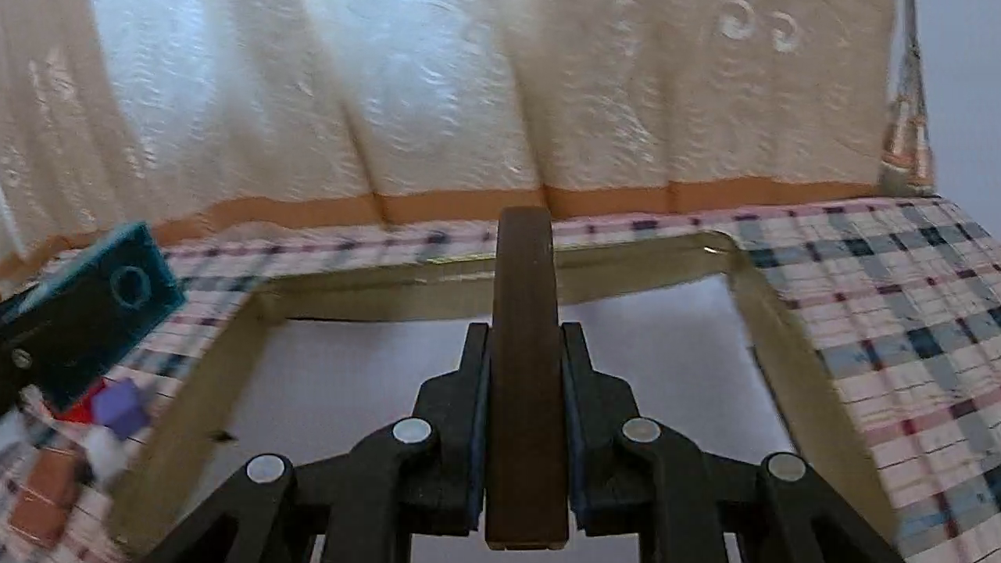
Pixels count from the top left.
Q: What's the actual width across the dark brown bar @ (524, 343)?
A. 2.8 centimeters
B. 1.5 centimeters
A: B
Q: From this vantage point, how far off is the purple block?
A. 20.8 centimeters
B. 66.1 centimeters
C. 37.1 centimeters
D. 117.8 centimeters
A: A
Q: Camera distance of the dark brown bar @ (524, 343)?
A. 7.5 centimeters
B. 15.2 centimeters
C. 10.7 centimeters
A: C
